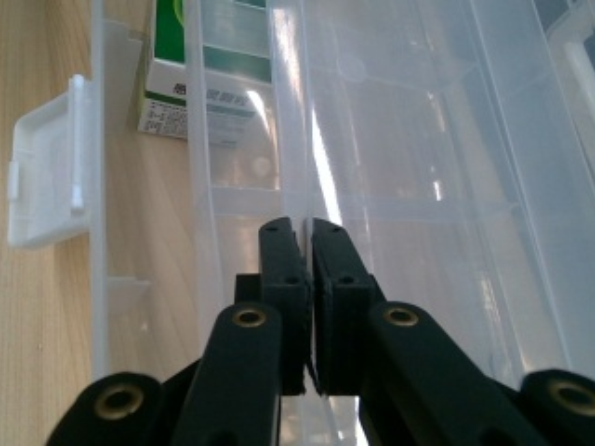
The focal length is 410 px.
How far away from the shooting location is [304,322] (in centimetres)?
8.2

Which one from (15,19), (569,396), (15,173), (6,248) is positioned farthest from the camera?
(15,19)

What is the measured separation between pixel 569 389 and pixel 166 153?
0.887ft

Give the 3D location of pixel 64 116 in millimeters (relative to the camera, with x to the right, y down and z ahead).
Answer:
(-114, -52, 189)

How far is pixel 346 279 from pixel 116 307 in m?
0.198

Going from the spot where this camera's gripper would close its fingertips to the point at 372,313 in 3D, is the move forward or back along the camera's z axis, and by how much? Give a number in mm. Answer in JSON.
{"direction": "back", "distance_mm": 38}

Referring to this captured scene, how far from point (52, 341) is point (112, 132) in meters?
0.140

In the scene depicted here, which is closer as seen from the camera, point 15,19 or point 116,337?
point 116,337

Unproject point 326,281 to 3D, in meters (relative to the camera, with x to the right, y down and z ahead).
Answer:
(0.006, 0.012, 0.083)

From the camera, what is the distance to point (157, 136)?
0.932 ft

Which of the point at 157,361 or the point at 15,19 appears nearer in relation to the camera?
the point at 157,361

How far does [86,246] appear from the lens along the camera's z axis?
24.0 cm

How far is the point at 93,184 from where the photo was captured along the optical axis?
0.534 feet

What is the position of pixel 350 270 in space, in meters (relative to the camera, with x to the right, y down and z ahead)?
(0.011, 0.010, 0.086)

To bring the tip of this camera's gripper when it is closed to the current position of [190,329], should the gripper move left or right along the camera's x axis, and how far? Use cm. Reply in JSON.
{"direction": "left", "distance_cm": 6.8}

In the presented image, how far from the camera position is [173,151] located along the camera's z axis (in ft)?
0.942

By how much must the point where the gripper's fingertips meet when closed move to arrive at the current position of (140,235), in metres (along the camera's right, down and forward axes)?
(-0.103, 0.002, 0.145)

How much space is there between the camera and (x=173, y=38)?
0.225 metres

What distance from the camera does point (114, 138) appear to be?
0.884 ft

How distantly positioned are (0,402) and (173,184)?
0.526 feet

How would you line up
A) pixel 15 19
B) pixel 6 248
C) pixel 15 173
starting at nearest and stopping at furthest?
pixel 15 173, pixel 6 248, pixel 15 19

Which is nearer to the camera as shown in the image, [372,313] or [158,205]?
[372,313]

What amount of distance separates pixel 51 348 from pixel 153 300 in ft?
0.203

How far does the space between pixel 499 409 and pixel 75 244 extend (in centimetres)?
24.5

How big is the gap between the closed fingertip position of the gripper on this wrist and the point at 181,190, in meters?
0.189

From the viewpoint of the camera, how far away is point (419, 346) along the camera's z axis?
0.217 ft

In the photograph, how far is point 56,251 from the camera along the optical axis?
231mm
